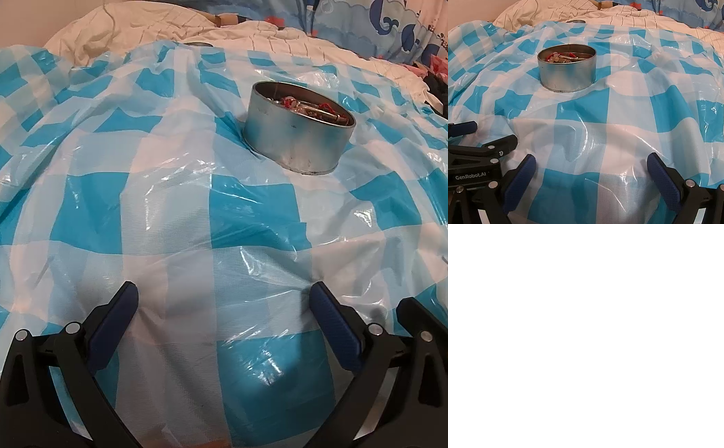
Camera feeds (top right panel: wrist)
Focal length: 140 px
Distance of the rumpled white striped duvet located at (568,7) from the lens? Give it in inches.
28.0
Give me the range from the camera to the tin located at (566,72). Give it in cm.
18.3
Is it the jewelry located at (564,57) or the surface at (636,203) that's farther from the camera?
jewelry located at (564,57)
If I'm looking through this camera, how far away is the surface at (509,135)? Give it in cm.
15.2
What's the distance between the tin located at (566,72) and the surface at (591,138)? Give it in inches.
3.9
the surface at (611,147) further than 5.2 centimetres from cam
yes
